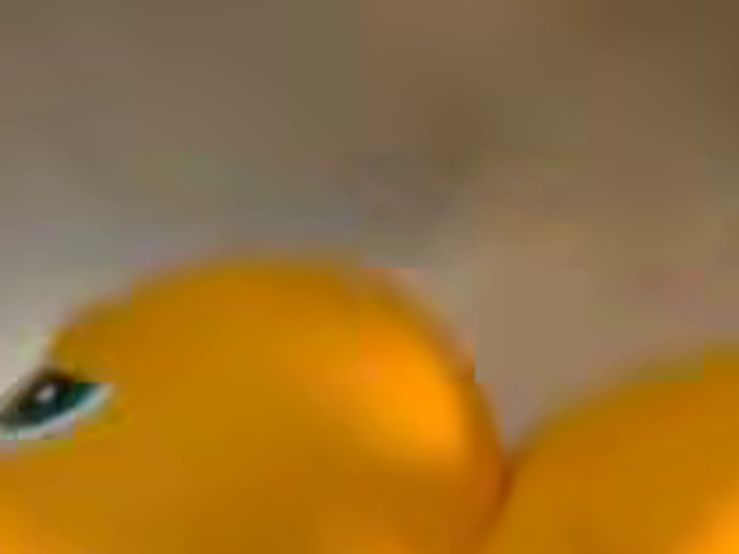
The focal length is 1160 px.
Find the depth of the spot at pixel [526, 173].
Measured from the camera, the spot at pixel [526, 173] is 17.3 cm away.

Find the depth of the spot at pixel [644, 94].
Measured from the camera, the spot at pixel [644, 94] is 16.6 cm away.

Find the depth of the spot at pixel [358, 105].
Measured from the camera, the spot at pixel [358, 105] is 17.5 cm away.

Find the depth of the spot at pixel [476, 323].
Measured from the camera, the spot at pixel [476, 323] is 18.3 cm away.

